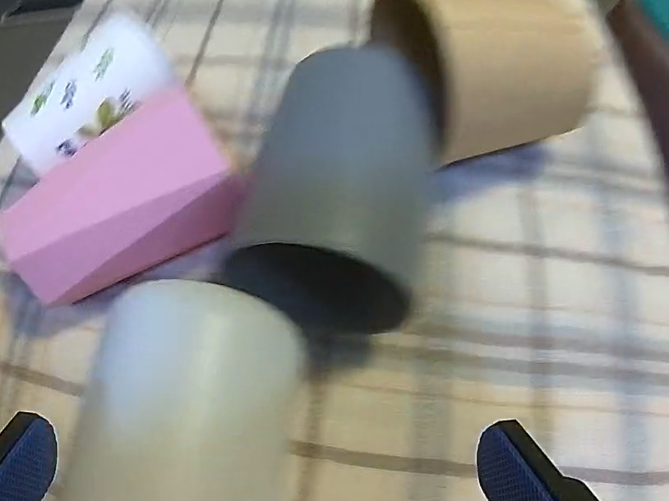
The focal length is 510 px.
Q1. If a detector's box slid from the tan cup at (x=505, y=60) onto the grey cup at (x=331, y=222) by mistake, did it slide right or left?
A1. left

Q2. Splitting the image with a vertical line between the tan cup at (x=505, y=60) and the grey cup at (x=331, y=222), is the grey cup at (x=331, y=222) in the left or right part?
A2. left

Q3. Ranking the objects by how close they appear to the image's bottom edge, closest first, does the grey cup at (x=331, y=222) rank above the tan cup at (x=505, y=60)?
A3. yes

